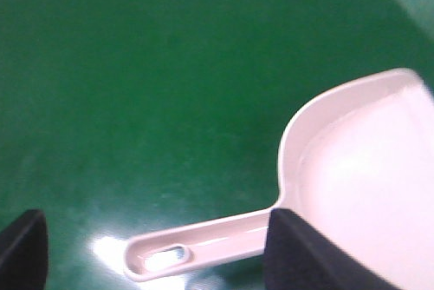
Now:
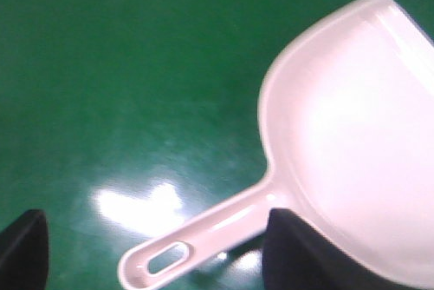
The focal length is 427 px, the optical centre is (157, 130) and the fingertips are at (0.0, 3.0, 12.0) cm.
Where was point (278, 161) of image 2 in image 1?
[289, 192]
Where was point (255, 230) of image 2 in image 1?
[257, 249]
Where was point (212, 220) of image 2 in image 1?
[217, 231]
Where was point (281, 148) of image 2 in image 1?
[295, 182]
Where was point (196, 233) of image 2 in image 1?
[198, 241]
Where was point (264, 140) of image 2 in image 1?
[280, 169]
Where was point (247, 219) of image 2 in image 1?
[250, 238]
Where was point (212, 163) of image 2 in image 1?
[224, 191]
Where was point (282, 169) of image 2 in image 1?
[292, 200]
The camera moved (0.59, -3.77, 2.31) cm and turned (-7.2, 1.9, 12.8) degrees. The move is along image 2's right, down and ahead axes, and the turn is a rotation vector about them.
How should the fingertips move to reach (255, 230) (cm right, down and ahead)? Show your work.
Match in image 1: (257, 249)
Lens distortion: small
Without the rotation = (257, 249) rotated by (7.2, -1.9, -12.8) degrees = (257, 170)
Shift in y = 170 - 230 = -60 px
Pixels from centre = 170 - 130 = 40 px
Depth = (focal length × move down - pixels from centre × move ahead) / shift = (427 × (-3.77) - 40 × 2.31) / (-60) = (-1609.79 - 92.4) / (-60) = -1702.19 / (-60) = 28.4 cm
Right of the camera = (x - centre x) × depth / focal length = (255 - 157) × 28.4 / 427 = 6.5 cm
Down from the camera = (y - centre y) × depth / focal length = (230 - 130) × 28.4 / 427 = 6.7 cm
From the fingertips = (right, down, depth) - fingertips = (6.5, 6.7, 28.4) - (0.0, 3.0, 12.0) = (6.5, 3.7, 16.4) cm
Between the fingers? no
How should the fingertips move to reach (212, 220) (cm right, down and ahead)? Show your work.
Match in image 1: (217, 231)
Lens distortion: small
Without the rotation = (217, 231) rotated by (7.2, -1.9, -12.8) degrees = (216, 162)
Shift in y = 162 - 220 = -58 px
Pixels from centre = 162 - 130 = 32 px
Depth = (focal length × move down - pixels from centre × move ahead) / shift = (427 × (-3.77) - 32 × 2.31) / (-58) = (-1609.79 - 73.92) / (-58) = -1683.71 / (-58) = 29.0 cm
Right of the camera = (x - centre x) × depth / focal length = (212 - 157) × 29.0 / 427 = 3.7 cm
Down from the camera = (y - centre y) × depth / focal length = (220 - 130) × 29.0 / 427 = 6.1 cm
From the fingertips = (right, down, depth) - fingertips = (3.7, 6.1, 29.0) - (0.0, 3.0, 12.0) = (3.7, 3.1, 17.0) cm
Between the fingers? no
